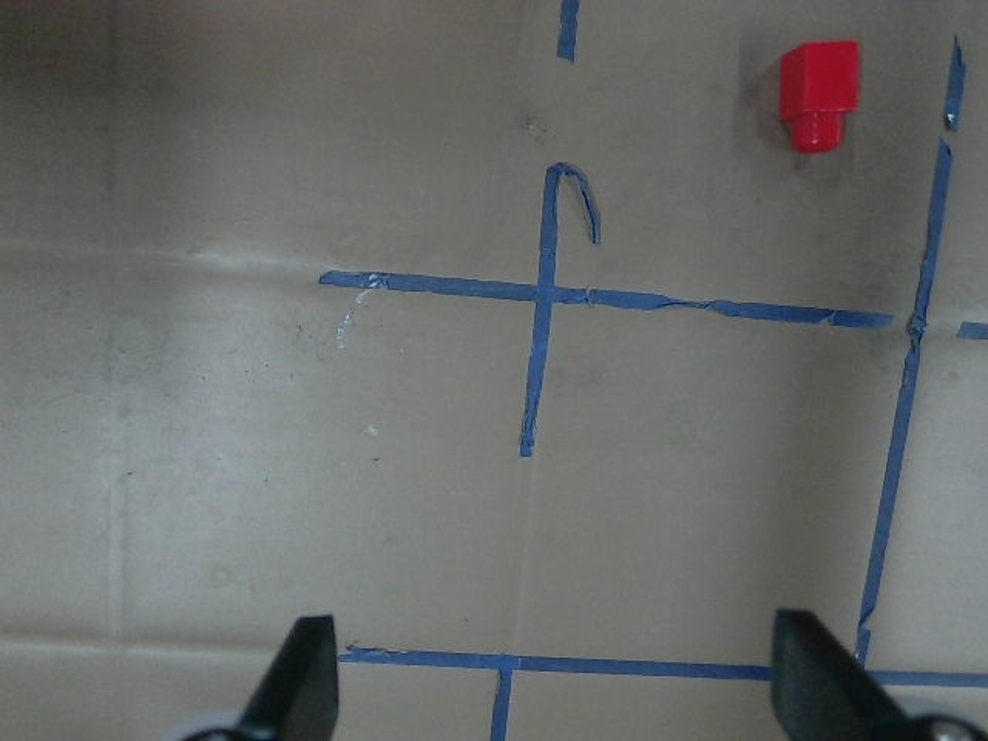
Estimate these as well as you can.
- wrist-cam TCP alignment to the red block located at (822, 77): right: 166 mm, then up: 191 mm
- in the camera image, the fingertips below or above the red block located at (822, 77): below
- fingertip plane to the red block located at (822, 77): 257 mm
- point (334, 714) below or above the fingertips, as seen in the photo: below
